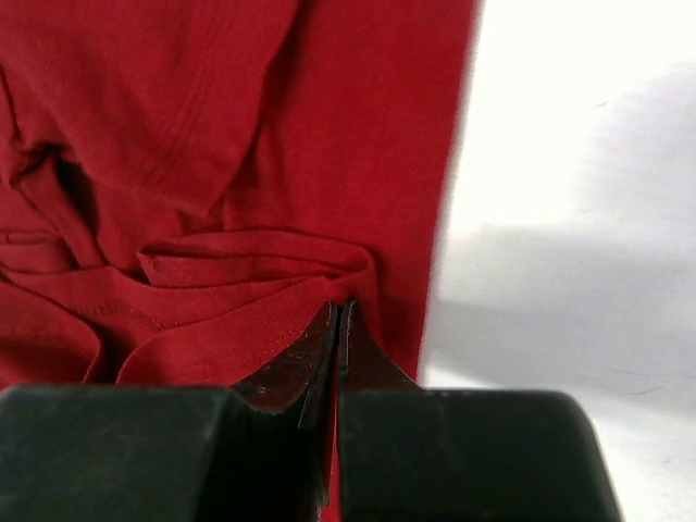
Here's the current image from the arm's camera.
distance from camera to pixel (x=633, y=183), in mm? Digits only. 118
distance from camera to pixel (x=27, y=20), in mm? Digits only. 133
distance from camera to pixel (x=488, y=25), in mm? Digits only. 115
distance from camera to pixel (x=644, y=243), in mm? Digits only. 122
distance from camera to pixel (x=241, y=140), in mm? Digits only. 133
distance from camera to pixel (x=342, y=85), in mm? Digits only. 127
